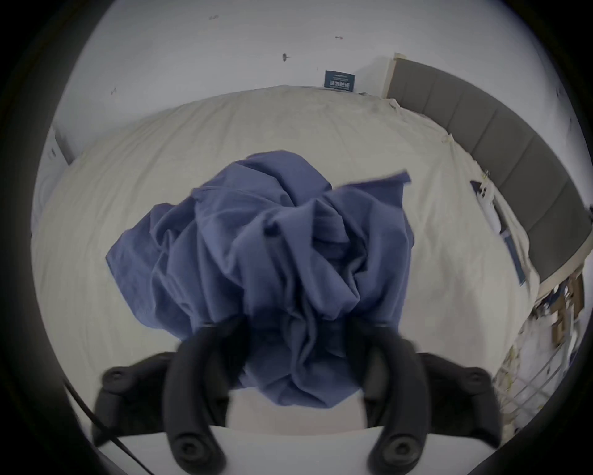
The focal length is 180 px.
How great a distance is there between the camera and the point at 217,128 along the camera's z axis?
30.5 cm

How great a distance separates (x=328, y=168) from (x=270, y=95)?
0.459 meters

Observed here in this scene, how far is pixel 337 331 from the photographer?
98mm

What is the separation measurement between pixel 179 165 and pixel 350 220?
11.14 inches

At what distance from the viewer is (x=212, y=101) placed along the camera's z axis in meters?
0.430

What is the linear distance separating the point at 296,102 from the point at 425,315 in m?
0.591

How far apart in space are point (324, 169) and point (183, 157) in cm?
24.5

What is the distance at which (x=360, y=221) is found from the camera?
11.5 centimetres

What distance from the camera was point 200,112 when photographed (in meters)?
0.370

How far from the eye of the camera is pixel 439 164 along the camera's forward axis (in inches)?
12.83

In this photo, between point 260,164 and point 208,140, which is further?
point 208,140

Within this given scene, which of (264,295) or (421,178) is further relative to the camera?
(421,178)

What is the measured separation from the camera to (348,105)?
459mm

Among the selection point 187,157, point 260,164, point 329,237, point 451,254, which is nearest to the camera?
point 329,237

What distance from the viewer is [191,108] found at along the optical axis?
15.91 inches

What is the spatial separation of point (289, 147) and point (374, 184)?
19.8 centimetres

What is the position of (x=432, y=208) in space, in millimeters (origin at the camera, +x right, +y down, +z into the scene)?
(237, -52, 244)

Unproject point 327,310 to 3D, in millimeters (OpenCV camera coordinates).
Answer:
(17, 40, 91)

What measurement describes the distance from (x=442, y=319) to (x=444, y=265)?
0.082m

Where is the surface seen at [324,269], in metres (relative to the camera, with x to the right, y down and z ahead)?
(0.015, 0.017, 0.093)

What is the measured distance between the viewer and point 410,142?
362 mm

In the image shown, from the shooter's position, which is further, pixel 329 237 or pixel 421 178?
pixel 421 178

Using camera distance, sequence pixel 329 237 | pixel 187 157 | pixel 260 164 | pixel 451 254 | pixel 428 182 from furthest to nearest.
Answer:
pixel 428 182 → pixel 187 157 → pixel 451 254 → pixel 260 164 → pixel 329 237
